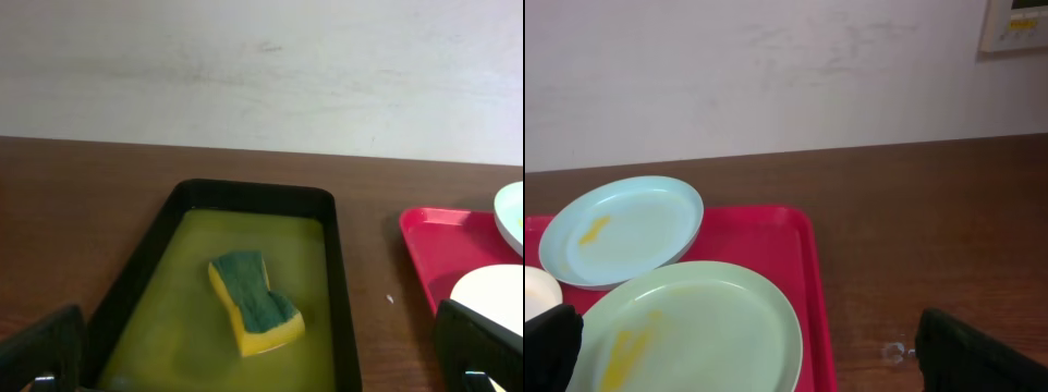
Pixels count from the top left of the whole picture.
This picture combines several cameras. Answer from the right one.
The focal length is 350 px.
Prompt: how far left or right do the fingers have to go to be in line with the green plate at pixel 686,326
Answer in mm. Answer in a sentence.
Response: To line the gripper up with the green plate at pixel 686,326, it needs to move 52 millimeters to the left.

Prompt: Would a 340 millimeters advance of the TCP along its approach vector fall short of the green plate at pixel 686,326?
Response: no

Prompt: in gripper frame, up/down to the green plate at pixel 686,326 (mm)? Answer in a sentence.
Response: On the wrist cam picture, the green plate at pixel 686,326 is away from where the fingers aim, vertically, by 156 millimeters down.

